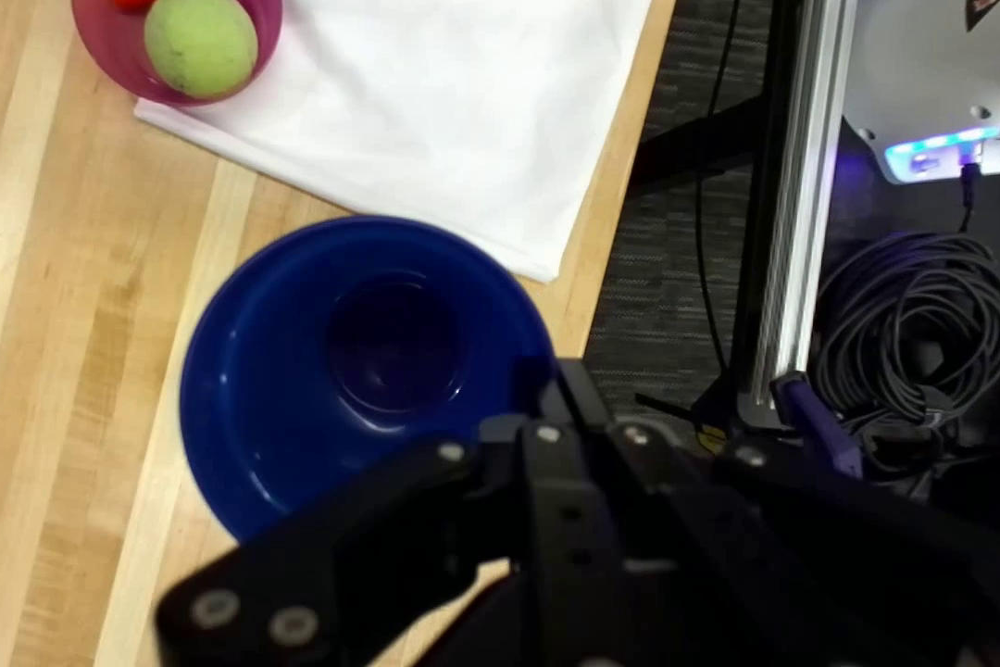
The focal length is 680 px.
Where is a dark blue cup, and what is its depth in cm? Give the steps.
Position in the image: (257, 371)
Edges: (181, 424), (513, 278)
Apparent size = √((513 − 181)² + (424 − 278)²) = 363 px
Real size ≈ 9.6 cm
Distance from the camera = focal length × real size / apparent size = 680 × 9.6 / 363 = 18.0 cm
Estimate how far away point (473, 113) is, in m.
0.477
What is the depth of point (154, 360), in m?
0.460
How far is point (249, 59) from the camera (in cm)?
40.1
